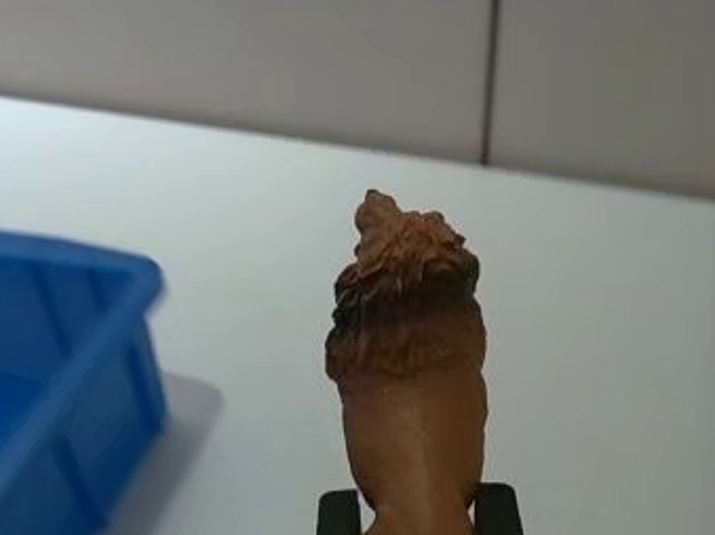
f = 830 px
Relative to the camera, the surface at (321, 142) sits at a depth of 53.0 cm.
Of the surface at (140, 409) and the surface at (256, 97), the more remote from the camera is the surface at (256, 97).
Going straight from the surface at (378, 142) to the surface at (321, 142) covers 3.8 cm.
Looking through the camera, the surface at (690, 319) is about 38.0 cm away.
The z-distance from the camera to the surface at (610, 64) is 44.2 cm.
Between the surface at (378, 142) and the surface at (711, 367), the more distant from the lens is the surface at (378, 142).
